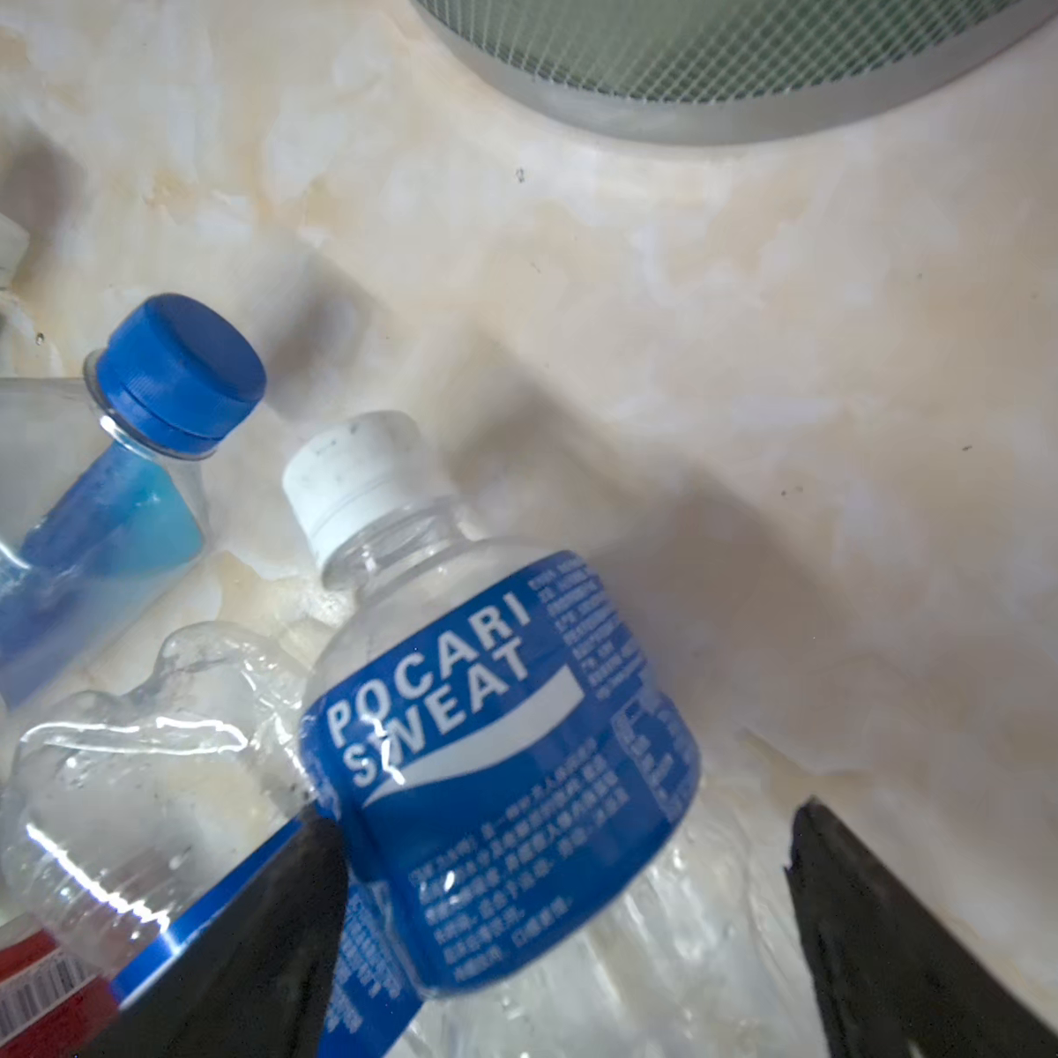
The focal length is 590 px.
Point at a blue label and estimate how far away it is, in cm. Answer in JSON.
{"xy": [505, 751], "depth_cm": 8.7}
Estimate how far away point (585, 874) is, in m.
0.085
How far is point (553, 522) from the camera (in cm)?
14.9
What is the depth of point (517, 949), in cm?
8.3
